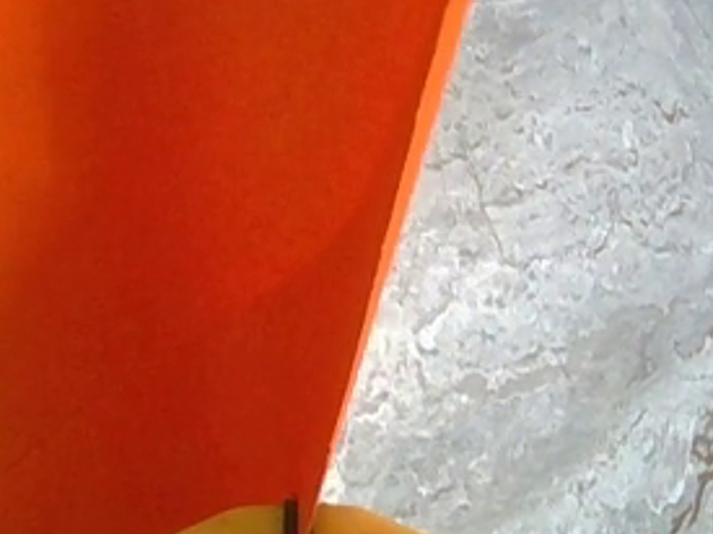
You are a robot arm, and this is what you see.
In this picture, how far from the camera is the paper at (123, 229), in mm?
105
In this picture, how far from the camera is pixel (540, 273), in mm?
176
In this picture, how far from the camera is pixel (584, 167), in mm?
191
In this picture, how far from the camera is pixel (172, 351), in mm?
107
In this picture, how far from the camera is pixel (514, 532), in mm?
163
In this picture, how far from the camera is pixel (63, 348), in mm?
101
